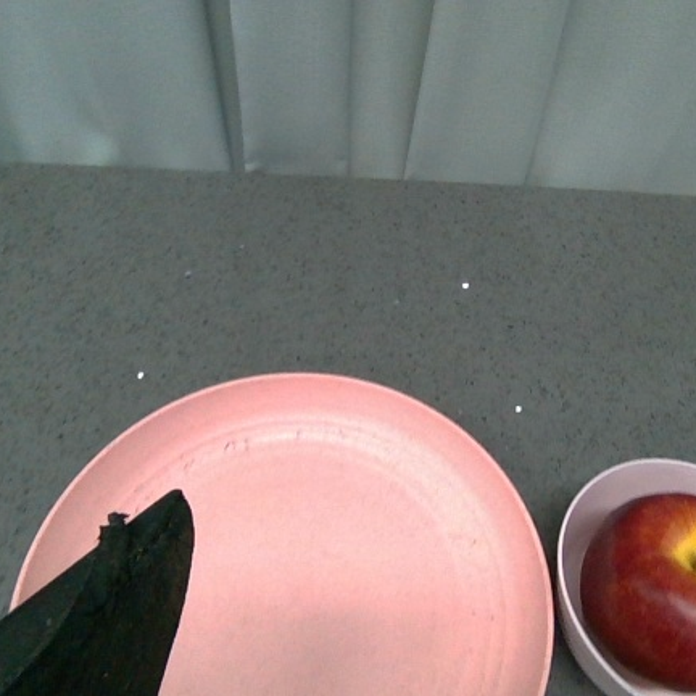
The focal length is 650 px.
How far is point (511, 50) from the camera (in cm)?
43.7
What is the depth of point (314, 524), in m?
0.323
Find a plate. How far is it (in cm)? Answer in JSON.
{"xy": [366, 629], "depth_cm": 29.2}
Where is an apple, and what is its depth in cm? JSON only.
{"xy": [659, 580], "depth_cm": 25.4}
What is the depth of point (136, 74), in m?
0.454
